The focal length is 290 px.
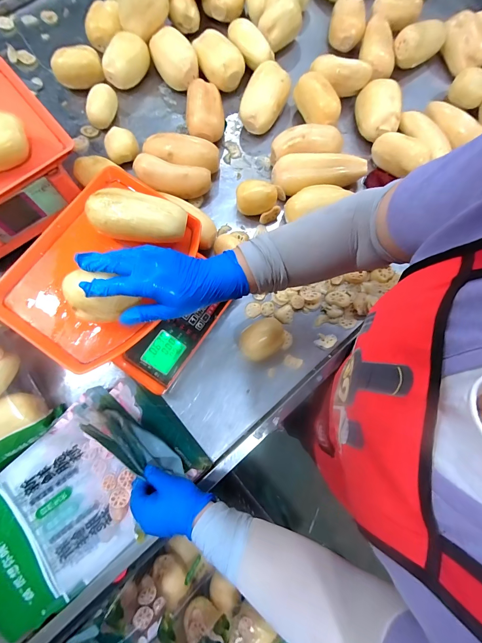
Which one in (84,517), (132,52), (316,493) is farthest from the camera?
(316,493)

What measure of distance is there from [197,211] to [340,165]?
29.3 cm

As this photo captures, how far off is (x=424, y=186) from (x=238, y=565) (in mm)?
444

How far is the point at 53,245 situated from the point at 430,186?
1.627ft

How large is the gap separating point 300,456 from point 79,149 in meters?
1.437

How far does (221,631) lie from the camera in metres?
0.493

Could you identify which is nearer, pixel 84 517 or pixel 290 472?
pixel 84 517

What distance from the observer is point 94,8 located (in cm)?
62.5

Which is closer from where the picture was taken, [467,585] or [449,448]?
[467,585]

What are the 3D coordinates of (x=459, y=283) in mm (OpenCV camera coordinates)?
(158, -28, 207)

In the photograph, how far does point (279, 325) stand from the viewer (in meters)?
0.487

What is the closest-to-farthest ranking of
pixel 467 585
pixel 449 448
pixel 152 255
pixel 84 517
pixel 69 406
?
pixel 467 585, pixel 449 448, pixel 152 255, pixel 84 517, pixel 69 406

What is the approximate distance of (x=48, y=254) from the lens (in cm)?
44.1

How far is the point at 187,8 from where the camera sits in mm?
642

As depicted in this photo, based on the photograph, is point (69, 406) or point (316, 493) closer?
point (69, 406)

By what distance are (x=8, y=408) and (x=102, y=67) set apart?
0.696 m

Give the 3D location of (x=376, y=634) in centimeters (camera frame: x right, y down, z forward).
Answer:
(12.0, 27.7, 25.4)

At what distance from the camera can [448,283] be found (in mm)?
212

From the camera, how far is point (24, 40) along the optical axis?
0.673 meters

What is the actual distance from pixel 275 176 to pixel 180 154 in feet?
0.622

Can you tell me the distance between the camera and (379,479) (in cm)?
21.2

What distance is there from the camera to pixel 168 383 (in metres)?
0.489

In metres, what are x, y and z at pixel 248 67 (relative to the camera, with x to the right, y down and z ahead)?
(0.018, -0.573, 0.647)
